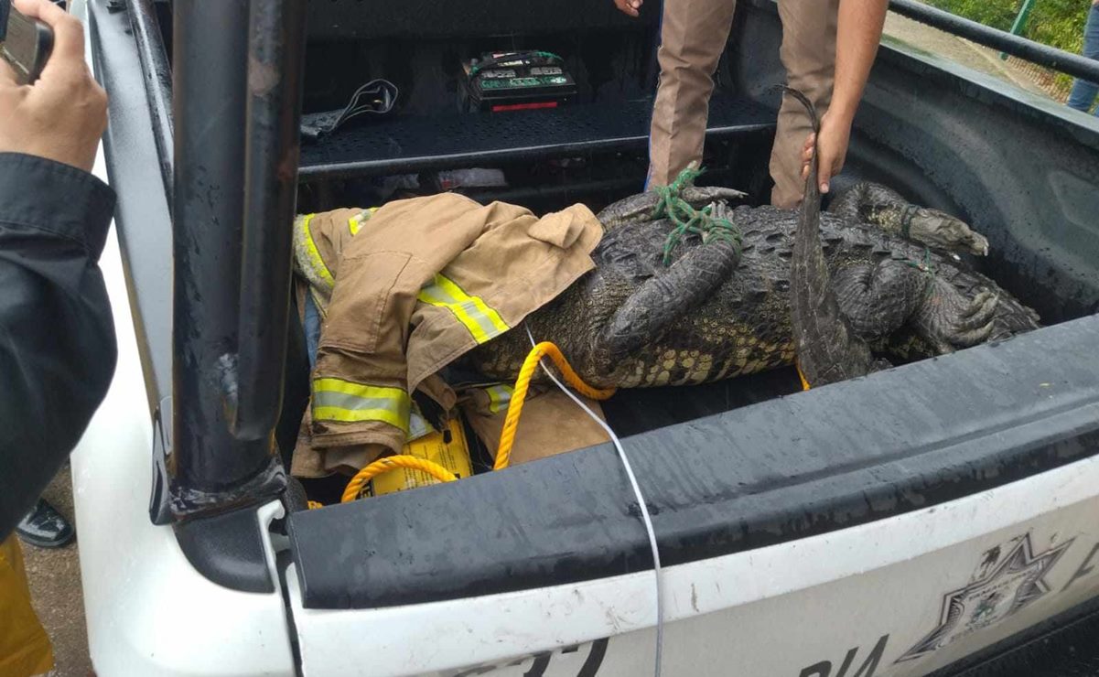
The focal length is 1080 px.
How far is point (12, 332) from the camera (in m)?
1.10
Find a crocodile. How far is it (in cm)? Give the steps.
Location: (758, 295)
Edges: (471, 353), (1029, 309)
Apparent size = sqrt((1029 - 471)^2 + (353 - 309)^2) = 560 px
True size ≈ 113.2 cm
Depth = focal length * true size / apparent size = 1080 * 113.2 / 560 = 218.3 cm
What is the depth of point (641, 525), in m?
1.16
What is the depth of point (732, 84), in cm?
293.5
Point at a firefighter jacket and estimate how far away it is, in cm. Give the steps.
Location: (420, 304)
Edges: (299, 446), (578, 205)
Apparent size = sqrt((578 - 299)^2 + (446 - 205)^2) = 369 px
True size ≈ 65.5 cm
Depth = focal length * true size / apparent size = 1080 * 65.5 / 369 = 191.7 cm
